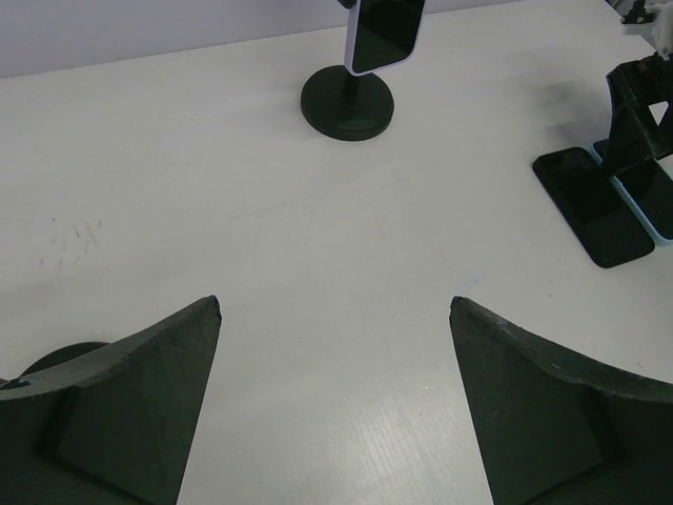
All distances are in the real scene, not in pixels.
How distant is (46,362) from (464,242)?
0.392m

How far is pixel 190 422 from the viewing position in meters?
0.122

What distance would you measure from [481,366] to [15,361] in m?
0.373

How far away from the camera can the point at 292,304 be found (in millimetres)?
379

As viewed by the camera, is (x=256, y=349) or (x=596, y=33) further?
(x=596, y=33)

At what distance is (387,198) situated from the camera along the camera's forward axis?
0.445 metres

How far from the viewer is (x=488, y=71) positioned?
22.09 inches

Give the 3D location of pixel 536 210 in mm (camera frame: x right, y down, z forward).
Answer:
(222, -54, 462)

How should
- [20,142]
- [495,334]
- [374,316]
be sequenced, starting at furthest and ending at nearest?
1. [20,142]
2. [374,316]
3. [495,334]

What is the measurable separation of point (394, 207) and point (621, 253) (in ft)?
0.821

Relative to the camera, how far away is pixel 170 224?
1.317 ft

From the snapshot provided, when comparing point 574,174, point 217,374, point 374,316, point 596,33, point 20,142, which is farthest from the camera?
point 596,33

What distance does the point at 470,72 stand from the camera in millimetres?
556

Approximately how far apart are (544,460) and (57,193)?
46.4cm

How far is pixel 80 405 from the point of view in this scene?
0.070m

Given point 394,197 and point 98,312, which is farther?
point 394,197

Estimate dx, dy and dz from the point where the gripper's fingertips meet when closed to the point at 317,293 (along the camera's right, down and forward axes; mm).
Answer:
(-19, 14, 238)

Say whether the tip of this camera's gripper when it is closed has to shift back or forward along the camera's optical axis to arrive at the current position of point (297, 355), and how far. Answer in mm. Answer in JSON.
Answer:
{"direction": "forward", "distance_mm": 209}

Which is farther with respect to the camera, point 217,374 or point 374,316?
point 374,316

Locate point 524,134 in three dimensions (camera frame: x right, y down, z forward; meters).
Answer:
(0.232, -0.157, 0.514)

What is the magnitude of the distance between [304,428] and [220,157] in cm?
28.9

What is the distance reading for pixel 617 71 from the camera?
0.423m

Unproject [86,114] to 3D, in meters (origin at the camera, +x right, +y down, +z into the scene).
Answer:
(-0.278, -0.160, 0.450)

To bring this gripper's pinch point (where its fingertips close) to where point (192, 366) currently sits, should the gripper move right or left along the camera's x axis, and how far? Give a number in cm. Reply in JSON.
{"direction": "left", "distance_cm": 4.2}

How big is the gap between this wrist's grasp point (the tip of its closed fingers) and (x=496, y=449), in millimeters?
69

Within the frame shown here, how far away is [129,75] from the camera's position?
1.584ft

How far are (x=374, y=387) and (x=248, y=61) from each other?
0.419 metres
